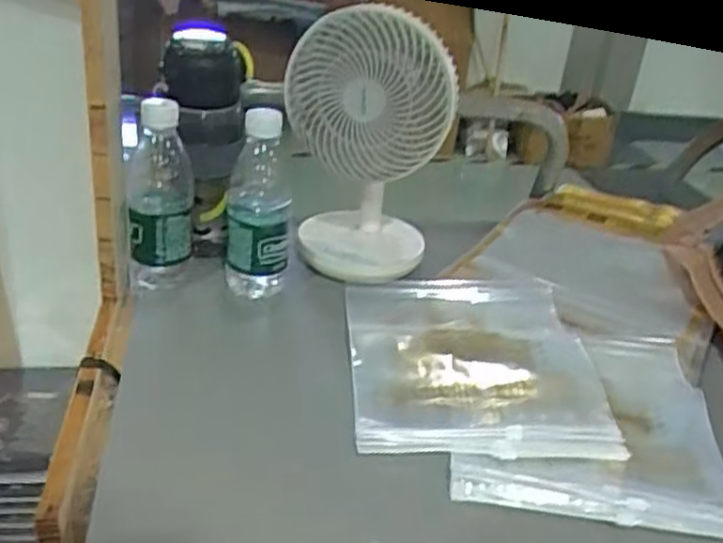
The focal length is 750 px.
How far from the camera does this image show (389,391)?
60.5cm

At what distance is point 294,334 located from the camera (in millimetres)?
654

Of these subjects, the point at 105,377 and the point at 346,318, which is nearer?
the point at 105,377

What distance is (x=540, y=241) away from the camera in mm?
850

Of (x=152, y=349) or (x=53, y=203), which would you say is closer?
(x=152, y=349)

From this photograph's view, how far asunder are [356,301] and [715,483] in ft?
1.09

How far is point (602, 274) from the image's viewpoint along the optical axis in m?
0.78

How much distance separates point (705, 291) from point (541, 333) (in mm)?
196

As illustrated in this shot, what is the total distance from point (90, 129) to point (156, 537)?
35.6 cm

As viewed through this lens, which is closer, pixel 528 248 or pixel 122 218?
pixel 122 218

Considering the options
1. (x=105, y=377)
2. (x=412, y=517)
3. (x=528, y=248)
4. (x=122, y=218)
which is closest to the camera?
(x=412, y=517)

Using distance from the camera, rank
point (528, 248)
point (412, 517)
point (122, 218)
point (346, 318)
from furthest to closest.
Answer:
1. point (528, 248)
2. point (122, 218)
3. point (346, 318)
4. point (412, 517)

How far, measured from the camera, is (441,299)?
0.70 metres

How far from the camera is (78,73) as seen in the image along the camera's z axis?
568 millimetres

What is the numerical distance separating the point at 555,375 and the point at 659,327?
6.33 inches

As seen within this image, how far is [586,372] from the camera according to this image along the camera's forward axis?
0.63 metres

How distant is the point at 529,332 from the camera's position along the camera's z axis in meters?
0.66

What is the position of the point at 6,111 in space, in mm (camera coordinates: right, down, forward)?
(-350, -158, 730)

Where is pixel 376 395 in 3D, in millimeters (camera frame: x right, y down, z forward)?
(12, 99, 601)

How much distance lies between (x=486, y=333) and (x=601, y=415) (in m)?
0.12

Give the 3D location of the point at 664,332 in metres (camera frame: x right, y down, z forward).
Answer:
(0.285, 0.057, 0.708)

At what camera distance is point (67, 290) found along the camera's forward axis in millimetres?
725

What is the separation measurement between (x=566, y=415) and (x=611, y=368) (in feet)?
0.29
